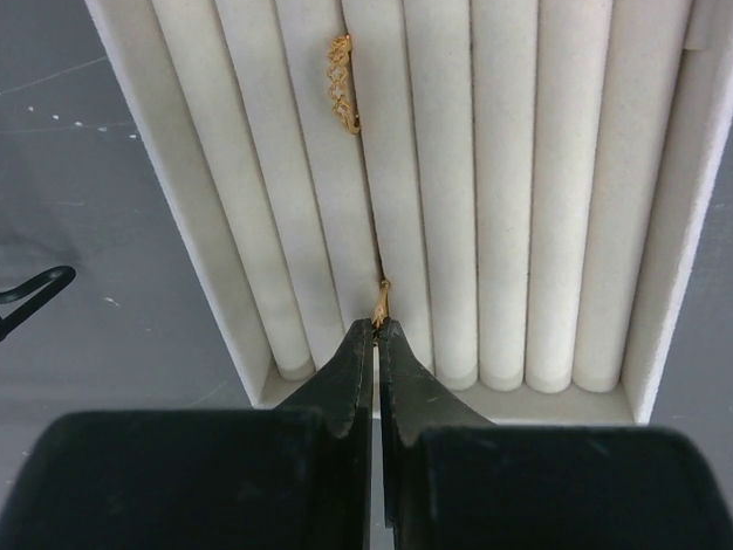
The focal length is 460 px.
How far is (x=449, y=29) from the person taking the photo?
0.336 ft

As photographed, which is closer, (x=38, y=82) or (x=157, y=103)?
(x=157, y=103)

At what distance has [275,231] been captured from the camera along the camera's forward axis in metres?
0.144

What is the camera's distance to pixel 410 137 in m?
0.118

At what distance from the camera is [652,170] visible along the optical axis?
0.357 feet

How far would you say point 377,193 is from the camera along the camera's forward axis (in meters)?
0.129

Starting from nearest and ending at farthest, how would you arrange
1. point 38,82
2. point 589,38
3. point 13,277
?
point 589,38
point 38,82
point 13,277

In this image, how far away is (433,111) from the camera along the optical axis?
0.113 meters

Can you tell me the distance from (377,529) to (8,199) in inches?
7.21

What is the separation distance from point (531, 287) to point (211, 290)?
9.8cm

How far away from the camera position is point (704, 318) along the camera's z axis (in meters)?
0.145

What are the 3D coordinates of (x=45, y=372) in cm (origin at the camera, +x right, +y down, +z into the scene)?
(-16.8, 5.1, 24.0)

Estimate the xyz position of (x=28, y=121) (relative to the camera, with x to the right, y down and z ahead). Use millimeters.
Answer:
(-115, -53, 157)

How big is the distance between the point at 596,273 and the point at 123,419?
0.125 meters

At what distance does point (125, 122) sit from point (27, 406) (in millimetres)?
206

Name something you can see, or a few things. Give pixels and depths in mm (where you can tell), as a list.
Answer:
- beige jewelry tray (144,132): 116 mm
- small gold ring (381,298)

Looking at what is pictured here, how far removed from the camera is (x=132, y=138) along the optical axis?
152mm

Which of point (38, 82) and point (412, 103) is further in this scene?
point (38, 82)
